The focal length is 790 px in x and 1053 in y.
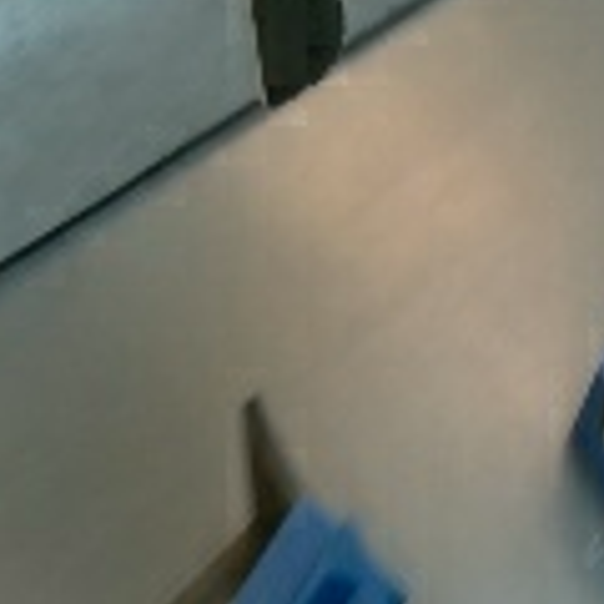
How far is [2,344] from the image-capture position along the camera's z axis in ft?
1.210

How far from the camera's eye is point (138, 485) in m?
0.336

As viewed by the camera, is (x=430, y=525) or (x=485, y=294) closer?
(x=430, y=525)

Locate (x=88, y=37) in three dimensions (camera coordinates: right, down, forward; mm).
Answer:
(-100, -94, 396)

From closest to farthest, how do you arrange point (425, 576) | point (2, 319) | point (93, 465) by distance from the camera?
1. point (425, 576)
2. point (93, 465)
3. point (2, 319)

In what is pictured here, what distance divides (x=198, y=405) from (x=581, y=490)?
6.75 inches

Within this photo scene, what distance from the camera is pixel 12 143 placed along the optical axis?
0.383 metres

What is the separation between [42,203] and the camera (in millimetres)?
388

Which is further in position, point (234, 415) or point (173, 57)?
point (173, 57)

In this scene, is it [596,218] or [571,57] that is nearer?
[596,218]

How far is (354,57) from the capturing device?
18.05 inches

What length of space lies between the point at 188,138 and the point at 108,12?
0.188 ft

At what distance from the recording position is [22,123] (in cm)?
38.4

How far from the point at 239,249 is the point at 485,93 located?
0.161 meters

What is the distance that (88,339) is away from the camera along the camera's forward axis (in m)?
0.370

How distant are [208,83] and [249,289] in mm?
92

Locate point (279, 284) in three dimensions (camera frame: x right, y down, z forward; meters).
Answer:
(-0.010, -0.006, 0.384)

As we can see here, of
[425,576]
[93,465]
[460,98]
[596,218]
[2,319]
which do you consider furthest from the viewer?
[460,98]

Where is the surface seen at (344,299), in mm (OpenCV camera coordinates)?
(21, -1, 380)

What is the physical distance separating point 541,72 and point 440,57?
0.060 metres

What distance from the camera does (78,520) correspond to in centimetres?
32.9

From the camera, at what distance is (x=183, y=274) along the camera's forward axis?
0.387m

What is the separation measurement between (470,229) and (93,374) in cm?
19.0
